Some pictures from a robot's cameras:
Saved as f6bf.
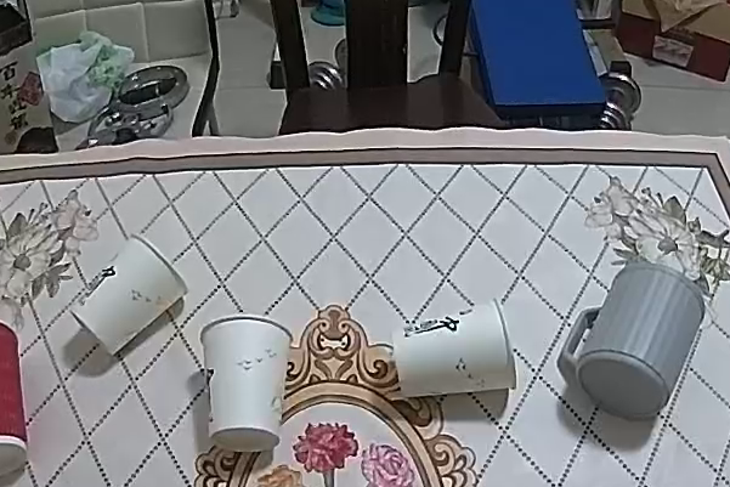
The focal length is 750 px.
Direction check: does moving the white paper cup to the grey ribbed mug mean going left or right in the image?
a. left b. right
b.

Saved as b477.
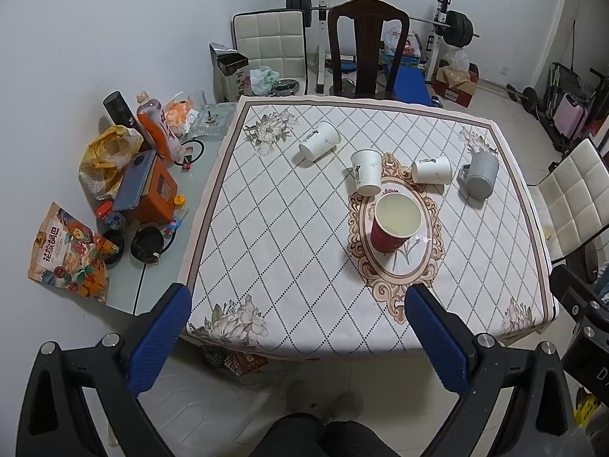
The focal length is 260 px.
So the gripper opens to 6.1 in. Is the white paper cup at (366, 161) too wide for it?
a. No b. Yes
a.

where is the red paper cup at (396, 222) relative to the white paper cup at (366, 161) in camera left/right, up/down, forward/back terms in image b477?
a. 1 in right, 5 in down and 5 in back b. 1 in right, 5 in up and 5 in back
a.

